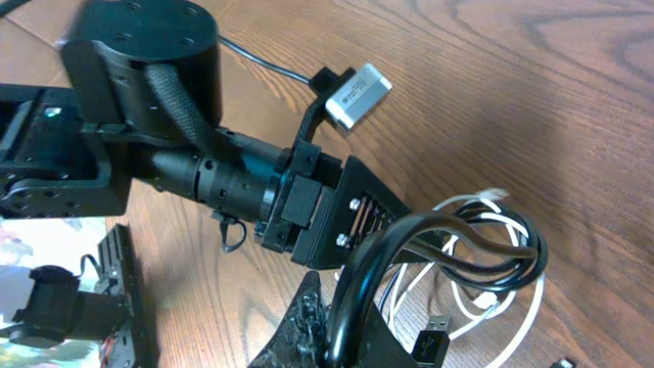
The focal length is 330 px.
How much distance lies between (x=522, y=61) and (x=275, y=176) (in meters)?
0.310

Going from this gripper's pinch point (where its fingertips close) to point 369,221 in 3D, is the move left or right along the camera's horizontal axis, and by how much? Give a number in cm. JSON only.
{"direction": "right", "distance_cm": 2.6}

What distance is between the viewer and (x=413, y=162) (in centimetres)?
37.0

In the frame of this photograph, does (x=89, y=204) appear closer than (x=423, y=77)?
Yes

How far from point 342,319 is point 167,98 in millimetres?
134

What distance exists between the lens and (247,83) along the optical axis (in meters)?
0.636

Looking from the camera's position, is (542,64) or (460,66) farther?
(460,66)

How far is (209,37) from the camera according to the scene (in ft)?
0.523

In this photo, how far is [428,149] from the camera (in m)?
0.366

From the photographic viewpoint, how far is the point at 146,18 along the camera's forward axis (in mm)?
157

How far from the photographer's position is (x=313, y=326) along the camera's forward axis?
63mm

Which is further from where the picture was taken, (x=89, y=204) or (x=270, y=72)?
(x=270, y=72)

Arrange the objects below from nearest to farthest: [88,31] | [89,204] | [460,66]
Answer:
[88,31] → [89,204] → [460,66]

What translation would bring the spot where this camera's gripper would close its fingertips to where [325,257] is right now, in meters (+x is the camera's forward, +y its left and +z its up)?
(0.083, -0.001, -0.005)

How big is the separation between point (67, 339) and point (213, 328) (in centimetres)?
20.2

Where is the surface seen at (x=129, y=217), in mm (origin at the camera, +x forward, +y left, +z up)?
(659, 389, -70)

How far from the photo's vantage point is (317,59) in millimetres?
549

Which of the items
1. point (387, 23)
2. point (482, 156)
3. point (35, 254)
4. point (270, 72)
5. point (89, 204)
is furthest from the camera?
point (35, 254)

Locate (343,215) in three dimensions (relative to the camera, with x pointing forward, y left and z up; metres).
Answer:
(0.181, -0.011, -0.018)

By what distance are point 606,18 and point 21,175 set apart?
19.17 inches

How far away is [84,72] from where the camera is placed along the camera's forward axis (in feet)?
0.489

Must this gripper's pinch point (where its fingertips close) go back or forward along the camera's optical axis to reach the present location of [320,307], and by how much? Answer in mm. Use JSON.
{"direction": "back", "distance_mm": 24}

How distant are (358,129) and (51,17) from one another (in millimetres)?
750

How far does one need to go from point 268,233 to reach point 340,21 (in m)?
0.487

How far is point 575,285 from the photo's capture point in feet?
0.816

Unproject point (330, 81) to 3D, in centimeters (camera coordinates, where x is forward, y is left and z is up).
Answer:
(23.7, -0.5, 7.2)

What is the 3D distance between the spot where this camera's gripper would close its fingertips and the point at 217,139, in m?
0.122
